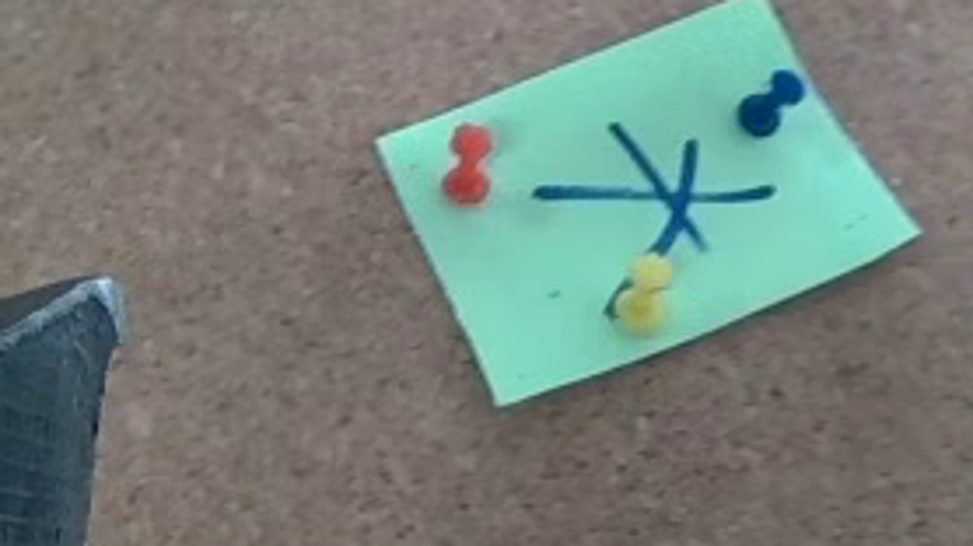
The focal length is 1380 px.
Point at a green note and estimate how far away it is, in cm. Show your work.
Pixel: (530, 267)
Edge pixels: (440, 277), (833, 119)
Apparent size = sqrt((833 - 440)**2 + (277 - 119)**2) = 424 px
Physical size ~ 7.4 cm
Distance from the camera = focal length * physical size / apparent size = 1380 * 7.4 / 424 = 24.1 cm
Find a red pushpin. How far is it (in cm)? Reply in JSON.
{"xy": [470, 180], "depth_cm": 22.8}
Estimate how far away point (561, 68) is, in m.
0.243
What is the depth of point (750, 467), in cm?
21.0
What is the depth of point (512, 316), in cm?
22.0
